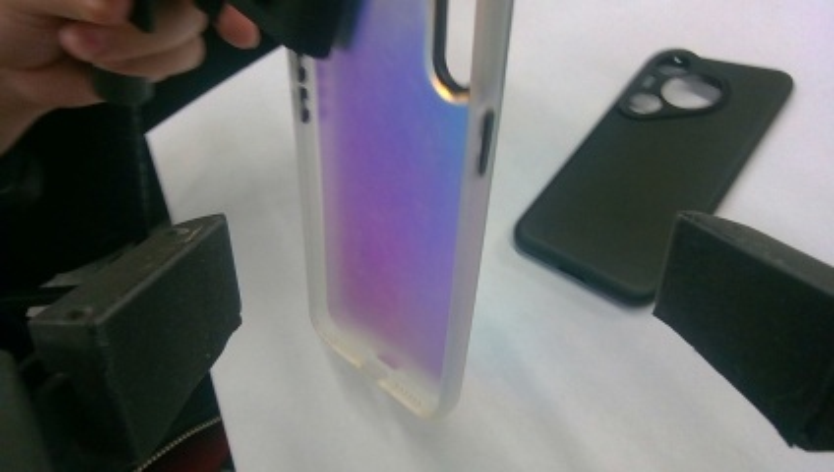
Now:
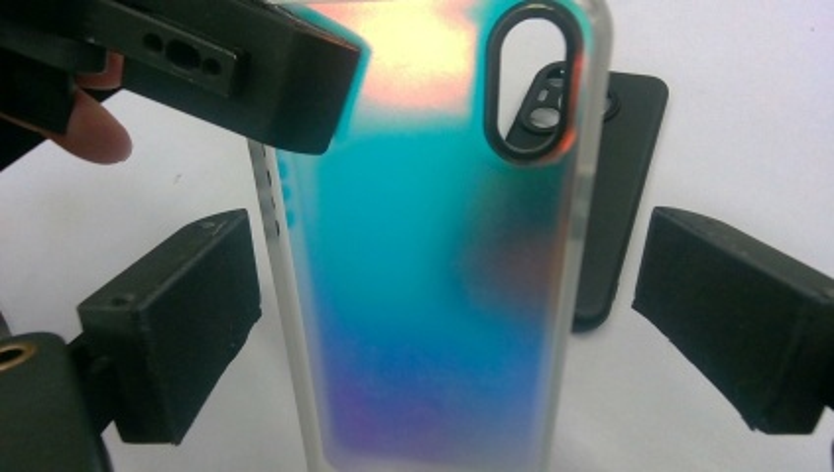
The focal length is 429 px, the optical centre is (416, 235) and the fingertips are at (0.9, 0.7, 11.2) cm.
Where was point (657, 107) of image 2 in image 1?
[775, 100]
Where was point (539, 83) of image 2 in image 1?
[648, 70]
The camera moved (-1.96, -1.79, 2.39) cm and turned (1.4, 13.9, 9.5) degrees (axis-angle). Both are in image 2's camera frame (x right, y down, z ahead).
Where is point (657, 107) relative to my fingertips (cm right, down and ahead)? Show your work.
Same point in image 1: (775, 100)
Lens distortion: small
Corrected for the turn = (775, 100) rotated by (-1.4, -13.9, -9.5) degrees = (603, 89)
Disparity in x = 603 - 657 = -54 px
Pixels from centre = 603 - 416 = 187 px
Depth = (focal length * move right - pixels from centre * move ahead) / disparity = (429 * (-1.96) - 187 * 2.39) / (-54) = (-840.84 - 446.93) / (-54) = -1287.77 / (-54) = 23.8 cm
Right of the camera ~ 13.5 cm
Down from the camera ~ -7.2 cm
From the fingertips = (right, down, depth) - fingertips = (13.5, -7.2, 23.8) - (0.9, 0.7, 11.2) = (12.6, -7.9, 12.6) cm
Between the fingers? no
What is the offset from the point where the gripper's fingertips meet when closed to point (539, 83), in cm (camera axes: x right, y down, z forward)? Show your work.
Same point in image 1: (648, 70)
Lens distortion: small
Corrected for the turn = (648, 70) rotated by (-1.4, -13.9, -9.5) degrees = (500, 71)
Disparity in x = 500 - 539 = -39 px
Pixels from centre = 500 - 416 = 84 px
Depth = (focal length * move right - pixels from centre * move ahead) / disparity = (429 * (-1.96) - 84 * 2.39) / (-39) = (-840.84 - 200.76) / (-39) = -1041.6 / (-39) = 26.7 cm
Right of the camera = (x - centre x) * depth / focal length = (539 - 416) * 26.7 / 429 = 7.7 cm
Down from the camera = (y - centre y) * depth / focal length = (83 - 235) * 26.7 / 429 = -9.5 cm
From the fingertips = (right, down, depth) - fingertips = (7.7, -9.5, 26.7) - (0.9, 0.7, 11.2) = (6.8, -10.2, 15.5) cm
Between the fingers? no
